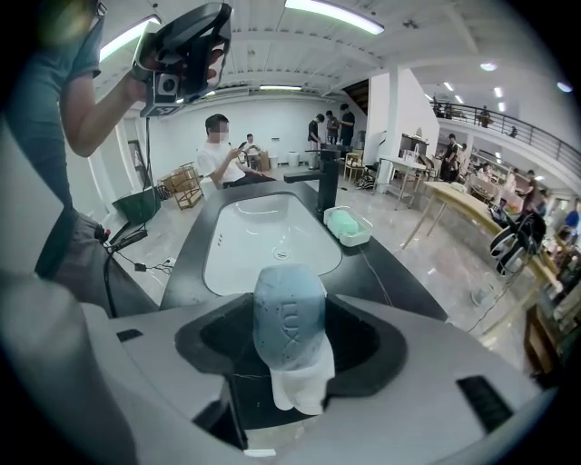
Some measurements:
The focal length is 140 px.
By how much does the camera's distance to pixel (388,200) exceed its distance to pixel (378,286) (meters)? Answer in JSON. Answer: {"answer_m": 2.07}
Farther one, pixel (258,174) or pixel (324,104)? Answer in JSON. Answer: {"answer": "pixel (324,104)"}
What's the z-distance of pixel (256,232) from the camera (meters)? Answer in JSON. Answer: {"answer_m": 0.53}
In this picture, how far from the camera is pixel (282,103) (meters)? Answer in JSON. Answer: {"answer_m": 3.72}
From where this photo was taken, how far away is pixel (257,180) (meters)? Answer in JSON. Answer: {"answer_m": 1.49}
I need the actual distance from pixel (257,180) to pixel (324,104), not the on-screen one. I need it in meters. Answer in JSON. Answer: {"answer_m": 4.93}
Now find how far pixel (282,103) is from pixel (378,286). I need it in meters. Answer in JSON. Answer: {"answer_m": 5.68}
